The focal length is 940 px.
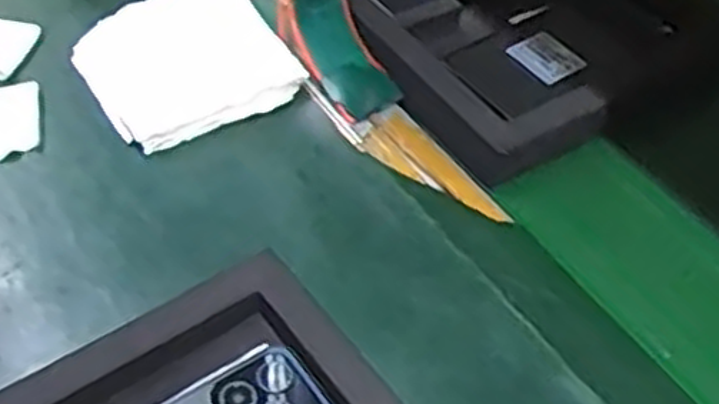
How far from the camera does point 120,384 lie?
17.37 inches

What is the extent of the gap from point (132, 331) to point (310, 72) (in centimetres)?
22.4

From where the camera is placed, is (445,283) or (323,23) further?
(323,23)

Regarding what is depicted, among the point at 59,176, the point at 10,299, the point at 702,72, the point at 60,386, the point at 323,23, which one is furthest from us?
the point at 702,72

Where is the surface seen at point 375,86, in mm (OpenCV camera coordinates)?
(10, -74, 601)

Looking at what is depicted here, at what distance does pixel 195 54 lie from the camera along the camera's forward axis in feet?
1.92

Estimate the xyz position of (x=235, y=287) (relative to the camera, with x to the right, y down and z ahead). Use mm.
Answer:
(-61, 42, 460)

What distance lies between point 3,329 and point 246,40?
23.8 centimetres

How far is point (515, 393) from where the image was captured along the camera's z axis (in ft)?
1.54

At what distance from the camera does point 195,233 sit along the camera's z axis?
523mm

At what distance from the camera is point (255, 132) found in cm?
57.4

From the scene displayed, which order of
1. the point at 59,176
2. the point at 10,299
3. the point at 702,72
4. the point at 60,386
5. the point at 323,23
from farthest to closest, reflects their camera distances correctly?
the point at 702,72 > the point at 323,23 > the point at 59,176 > the point at 10,299 > the point at 60,386

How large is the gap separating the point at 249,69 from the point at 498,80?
160 mm

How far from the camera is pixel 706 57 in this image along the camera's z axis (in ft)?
2.17

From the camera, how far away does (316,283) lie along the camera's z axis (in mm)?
519

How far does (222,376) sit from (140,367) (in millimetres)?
39

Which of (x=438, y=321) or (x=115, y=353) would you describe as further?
(x=438, y=321)

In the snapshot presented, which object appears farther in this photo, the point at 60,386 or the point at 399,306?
the point at 399,306

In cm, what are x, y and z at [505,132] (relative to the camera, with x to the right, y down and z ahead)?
(8.5, -4.1, 55.9)

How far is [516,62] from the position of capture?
2.052ft

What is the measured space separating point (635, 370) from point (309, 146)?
22.3 cm

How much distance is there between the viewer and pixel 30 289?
48.5 cm

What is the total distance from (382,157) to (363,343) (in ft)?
0.41
